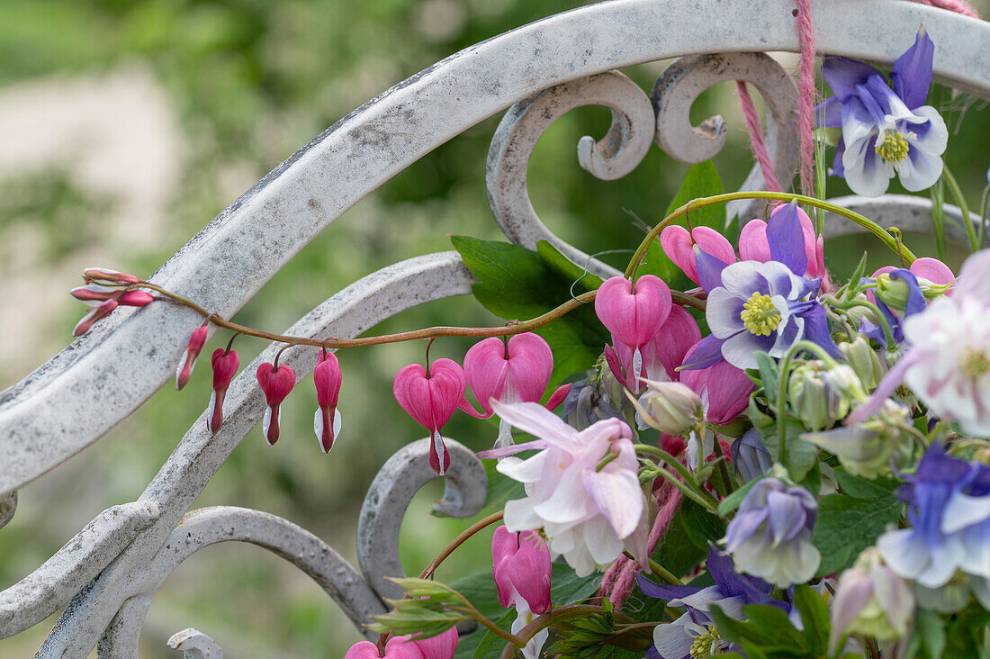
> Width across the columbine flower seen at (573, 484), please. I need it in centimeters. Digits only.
5.1
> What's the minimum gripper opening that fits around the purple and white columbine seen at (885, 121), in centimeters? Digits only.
5.3
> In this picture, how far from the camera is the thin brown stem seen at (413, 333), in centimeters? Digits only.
49.1
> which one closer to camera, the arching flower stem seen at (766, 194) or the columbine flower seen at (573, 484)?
columbine flower
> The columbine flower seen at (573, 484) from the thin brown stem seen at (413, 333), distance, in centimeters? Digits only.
10.2
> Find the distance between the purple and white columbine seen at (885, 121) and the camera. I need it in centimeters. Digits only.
54.8
